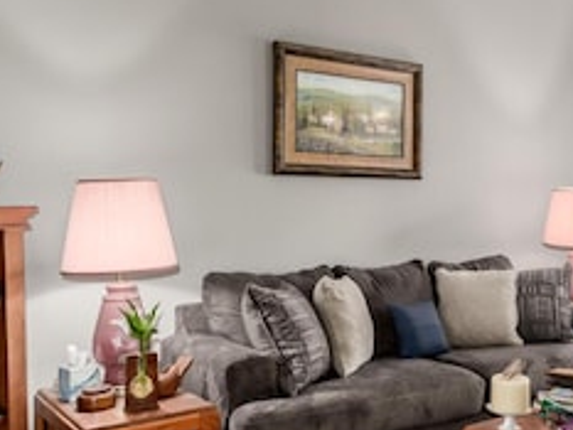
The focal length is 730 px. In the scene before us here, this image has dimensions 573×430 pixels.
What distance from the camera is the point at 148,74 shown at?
3.55 meters

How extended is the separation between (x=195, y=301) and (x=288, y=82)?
1203 millimetres

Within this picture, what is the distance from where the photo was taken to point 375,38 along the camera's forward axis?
417 centimetres

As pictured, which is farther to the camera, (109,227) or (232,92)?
(232,92)

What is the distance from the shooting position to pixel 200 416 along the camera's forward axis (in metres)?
2.80

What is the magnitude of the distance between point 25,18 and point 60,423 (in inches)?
65.3

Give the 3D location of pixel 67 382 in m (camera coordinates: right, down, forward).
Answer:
(-0.81, 0.64, 3.03)

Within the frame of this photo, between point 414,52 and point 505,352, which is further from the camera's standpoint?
point 414,52

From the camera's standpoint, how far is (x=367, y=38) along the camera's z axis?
4.15m

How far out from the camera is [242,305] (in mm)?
3322

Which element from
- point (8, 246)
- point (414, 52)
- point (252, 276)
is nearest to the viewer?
point (8, 246)

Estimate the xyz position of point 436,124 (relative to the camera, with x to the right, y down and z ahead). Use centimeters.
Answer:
(94, -56, 443)

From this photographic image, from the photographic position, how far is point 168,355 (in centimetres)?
342

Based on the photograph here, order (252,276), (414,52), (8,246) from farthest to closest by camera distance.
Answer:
(414,52)
(252,276)
(8,246)

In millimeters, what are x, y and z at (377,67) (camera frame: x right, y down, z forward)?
(532, -842, 4125)

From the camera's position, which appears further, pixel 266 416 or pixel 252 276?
pixel 252 276

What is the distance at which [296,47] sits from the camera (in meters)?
3.85

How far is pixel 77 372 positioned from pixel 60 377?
7 centimetres

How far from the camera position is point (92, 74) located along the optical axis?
343 cm

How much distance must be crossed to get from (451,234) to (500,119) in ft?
2.88

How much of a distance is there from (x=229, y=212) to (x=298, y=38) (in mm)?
1003

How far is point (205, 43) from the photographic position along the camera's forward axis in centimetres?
368

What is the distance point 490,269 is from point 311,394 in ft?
5.42
